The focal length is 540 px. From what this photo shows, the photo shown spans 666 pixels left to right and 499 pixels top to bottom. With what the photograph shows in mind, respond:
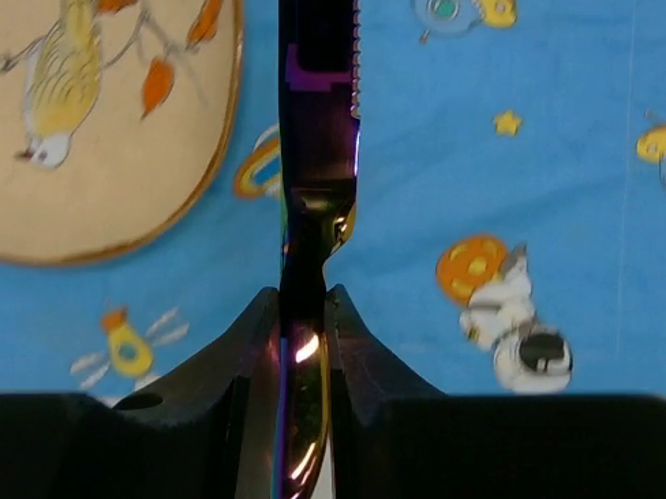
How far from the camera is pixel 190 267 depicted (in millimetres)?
261

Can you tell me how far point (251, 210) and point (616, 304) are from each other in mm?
176

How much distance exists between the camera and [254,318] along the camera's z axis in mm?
116

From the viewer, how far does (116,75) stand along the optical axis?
247 mm

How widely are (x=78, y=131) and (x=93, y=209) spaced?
0.04 metres

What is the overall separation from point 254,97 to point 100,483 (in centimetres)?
23.0

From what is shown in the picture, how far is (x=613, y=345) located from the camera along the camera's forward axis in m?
0.26

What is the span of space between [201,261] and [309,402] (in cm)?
13.2

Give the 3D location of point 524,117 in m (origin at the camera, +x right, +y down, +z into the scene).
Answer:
(0.087, -0.060, 0.244)

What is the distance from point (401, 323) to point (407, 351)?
0.01 m

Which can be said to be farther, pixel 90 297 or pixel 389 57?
pixel 90 297

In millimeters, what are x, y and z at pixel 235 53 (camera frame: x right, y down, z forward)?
(-42, -85, 230)

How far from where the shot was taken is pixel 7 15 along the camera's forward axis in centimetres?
24.7

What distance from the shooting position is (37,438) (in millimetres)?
32

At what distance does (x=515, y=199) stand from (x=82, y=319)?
0.22 metres

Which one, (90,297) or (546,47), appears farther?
(90,297)

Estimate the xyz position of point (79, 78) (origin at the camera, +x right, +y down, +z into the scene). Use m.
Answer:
(-0.120, -0.081, 0.248)

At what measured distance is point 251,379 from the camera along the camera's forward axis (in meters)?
0.08

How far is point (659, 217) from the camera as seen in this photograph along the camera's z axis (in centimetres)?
24.7

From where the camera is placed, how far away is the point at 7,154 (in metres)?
0.25
